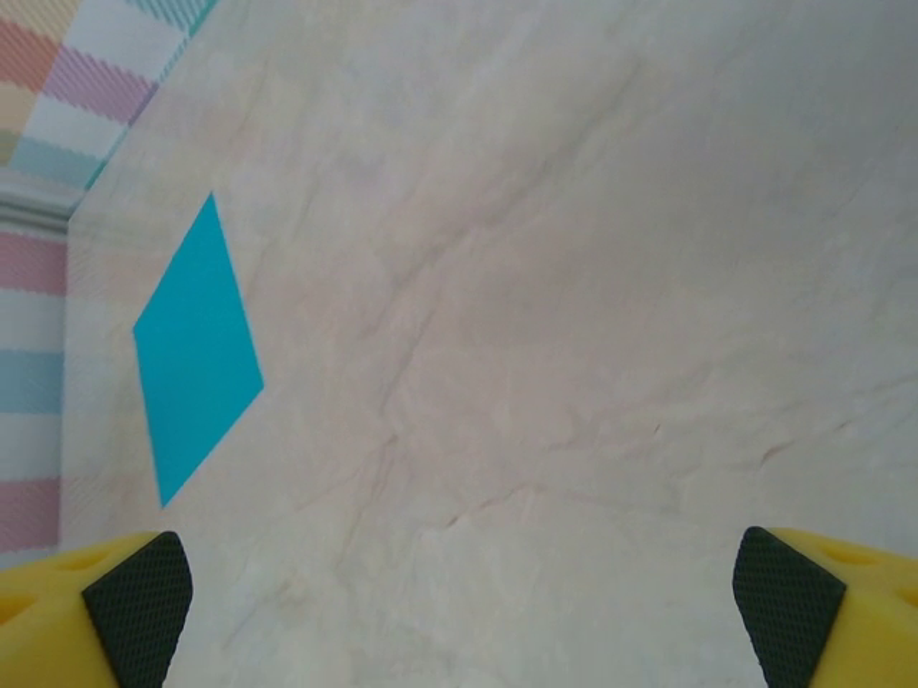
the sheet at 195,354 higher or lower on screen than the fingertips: Higher.
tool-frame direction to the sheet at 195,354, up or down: Down.
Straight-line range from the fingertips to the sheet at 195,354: 42.8 cm.
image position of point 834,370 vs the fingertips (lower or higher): Higher.
